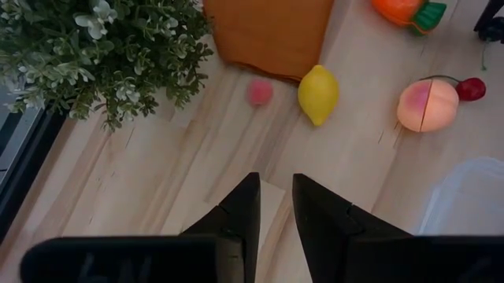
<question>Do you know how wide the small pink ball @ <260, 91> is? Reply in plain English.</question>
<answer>Probably around 2.8 centimetres.</answer>
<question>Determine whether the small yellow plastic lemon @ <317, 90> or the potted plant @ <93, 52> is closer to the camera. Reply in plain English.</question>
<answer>The potted plant is in front.</answer>
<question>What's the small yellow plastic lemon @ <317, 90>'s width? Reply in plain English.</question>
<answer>Close to 4.6 centimetres.</answer>
